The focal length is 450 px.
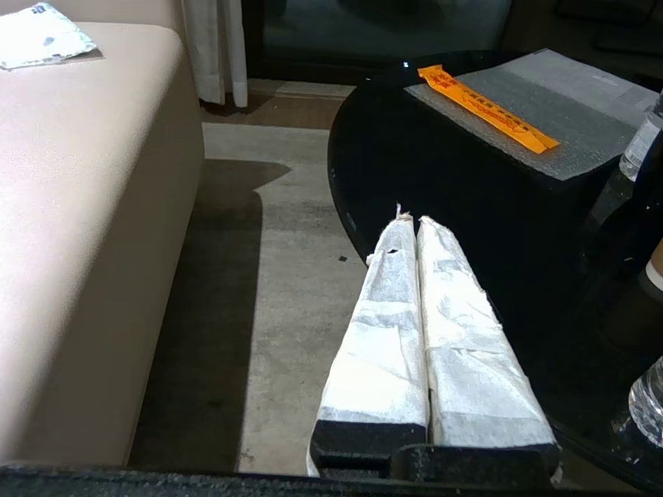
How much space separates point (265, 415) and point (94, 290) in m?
0.413

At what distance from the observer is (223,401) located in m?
0.773

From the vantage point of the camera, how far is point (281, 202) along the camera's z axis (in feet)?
3.824

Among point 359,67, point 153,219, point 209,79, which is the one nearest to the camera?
point 153,219

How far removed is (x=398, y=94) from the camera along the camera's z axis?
706 millimetres

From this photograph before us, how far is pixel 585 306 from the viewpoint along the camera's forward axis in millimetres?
411

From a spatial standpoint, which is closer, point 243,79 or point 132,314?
point 132,314

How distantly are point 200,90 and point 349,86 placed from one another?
54.9 centimetres

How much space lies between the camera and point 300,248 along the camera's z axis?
1.050 meters

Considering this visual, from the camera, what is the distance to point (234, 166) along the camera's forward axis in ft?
4.149

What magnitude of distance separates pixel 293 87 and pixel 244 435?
4.135ft

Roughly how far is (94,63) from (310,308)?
550 millimetres

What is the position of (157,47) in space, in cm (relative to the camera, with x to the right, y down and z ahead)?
(-26.9, -31.3, 72.5)

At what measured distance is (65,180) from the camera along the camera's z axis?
491mm

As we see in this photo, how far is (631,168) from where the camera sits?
22.58 inches

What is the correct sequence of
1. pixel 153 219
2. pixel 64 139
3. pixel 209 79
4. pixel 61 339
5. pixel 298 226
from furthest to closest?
pixel 209 79 → pixel 298 226 → pixel 153 219 → pixel 64 139 → pixel 61 339

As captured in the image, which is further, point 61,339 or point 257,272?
point 257,272

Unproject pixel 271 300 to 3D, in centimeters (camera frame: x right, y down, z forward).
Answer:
(-12.3, 10.9, 93.3)

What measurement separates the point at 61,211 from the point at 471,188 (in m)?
0.444

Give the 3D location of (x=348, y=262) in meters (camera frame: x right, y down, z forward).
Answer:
(0.040, 0.034, 1.026)

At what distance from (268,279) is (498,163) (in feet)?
1.840

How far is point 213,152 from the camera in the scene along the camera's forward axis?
1304mm
